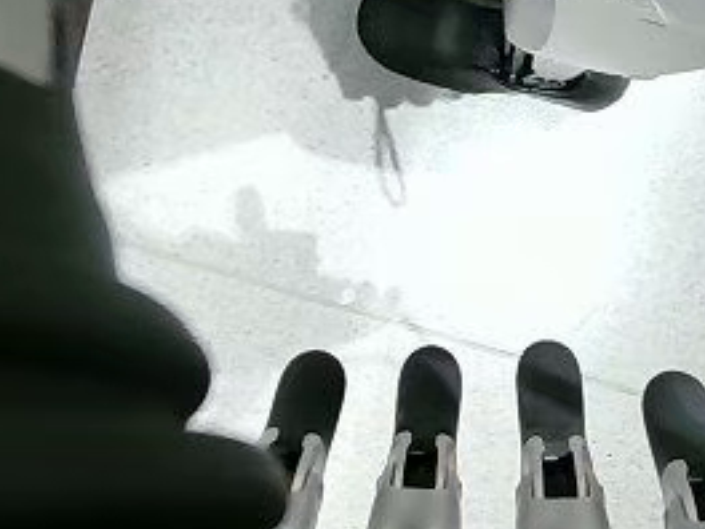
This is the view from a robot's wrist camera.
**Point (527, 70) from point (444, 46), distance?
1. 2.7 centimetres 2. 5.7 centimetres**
2.

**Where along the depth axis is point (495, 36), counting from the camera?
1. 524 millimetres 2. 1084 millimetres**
1.

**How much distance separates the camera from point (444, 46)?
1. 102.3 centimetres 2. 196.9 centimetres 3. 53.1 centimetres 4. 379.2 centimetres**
3.

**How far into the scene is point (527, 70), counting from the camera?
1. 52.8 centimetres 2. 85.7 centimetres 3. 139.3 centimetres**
1.

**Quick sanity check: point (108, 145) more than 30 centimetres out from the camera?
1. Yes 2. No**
1.

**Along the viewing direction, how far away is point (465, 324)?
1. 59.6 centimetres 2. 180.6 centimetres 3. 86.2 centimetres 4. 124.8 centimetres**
1.

